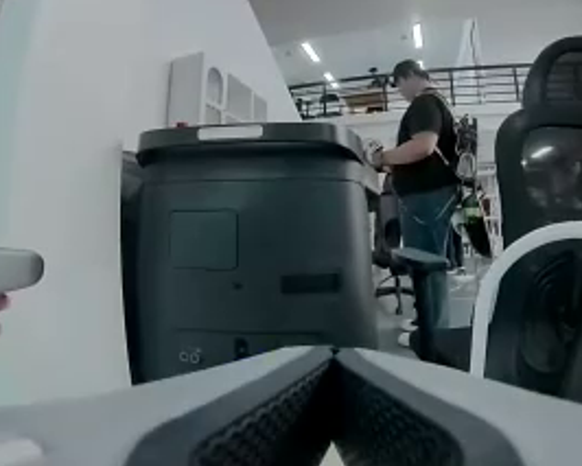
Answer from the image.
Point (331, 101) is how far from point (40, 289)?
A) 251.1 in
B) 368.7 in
A
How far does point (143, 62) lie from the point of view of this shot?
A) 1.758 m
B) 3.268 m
A
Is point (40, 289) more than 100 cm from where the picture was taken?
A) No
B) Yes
A
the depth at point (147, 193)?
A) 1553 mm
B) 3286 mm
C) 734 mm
C
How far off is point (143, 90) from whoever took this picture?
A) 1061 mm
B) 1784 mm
B
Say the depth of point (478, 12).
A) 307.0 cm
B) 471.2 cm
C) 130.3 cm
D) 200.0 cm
B
